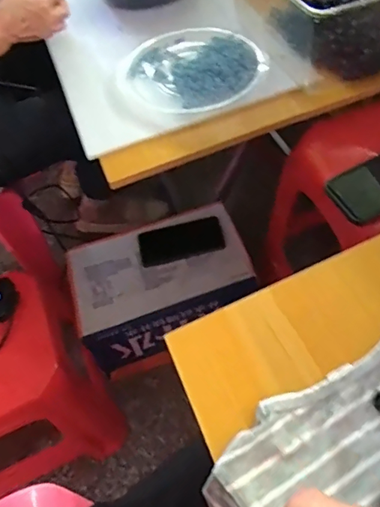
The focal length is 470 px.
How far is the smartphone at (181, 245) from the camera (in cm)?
93.7
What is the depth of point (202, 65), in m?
0.753
